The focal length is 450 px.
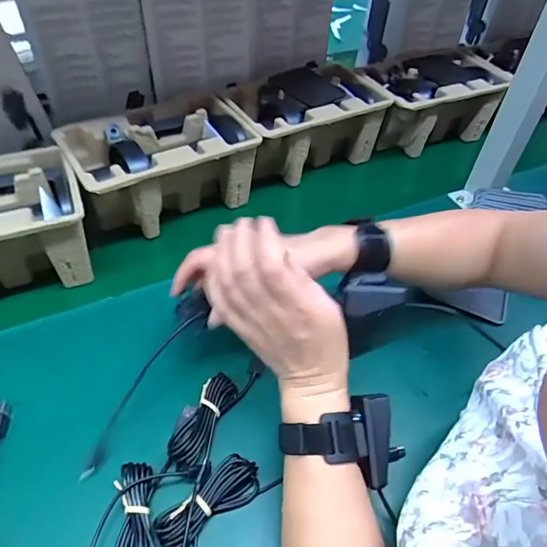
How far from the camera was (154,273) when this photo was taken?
580 mm

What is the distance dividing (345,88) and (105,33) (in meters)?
0.342

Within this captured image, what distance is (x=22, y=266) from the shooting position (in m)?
0.503

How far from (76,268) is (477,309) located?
1.506 feet

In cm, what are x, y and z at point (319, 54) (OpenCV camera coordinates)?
(7.8, -37.0, 75.5)

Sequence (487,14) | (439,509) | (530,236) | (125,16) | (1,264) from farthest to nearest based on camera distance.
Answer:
1. (487,14)
2. (125,16)
3. (1,264)
4. (530,236)
5. (439,509)

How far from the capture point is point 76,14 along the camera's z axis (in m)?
0.565

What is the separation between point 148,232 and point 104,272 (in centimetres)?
7.4

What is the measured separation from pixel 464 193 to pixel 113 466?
57.5 cm

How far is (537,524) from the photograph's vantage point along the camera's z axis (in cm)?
19.6

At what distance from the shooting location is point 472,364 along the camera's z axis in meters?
0.476

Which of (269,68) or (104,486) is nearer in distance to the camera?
(104,486)

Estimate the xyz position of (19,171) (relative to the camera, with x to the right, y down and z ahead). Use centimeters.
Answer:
(-28.9, -11.5, 50.8)

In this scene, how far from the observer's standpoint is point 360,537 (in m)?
0.310

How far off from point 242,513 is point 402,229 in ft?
0.936

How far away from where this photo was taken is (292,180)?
2.186 feet

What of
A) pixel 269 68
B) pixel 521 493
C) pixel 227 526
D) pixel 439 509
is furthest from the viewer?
pixel 269 68

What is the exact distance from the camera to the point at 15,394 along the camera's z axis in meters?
0.416

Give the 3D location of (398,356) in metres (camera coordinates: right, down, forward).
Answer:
(0.134, 0.089, 0.479)

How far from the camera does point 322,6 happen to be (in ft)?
2.302

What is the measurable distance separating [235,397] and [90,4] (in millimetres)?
516

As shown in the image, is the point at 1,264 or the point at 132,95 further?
the point at 132,95

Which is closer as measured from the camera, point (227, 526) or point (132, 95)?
point (227, 526)
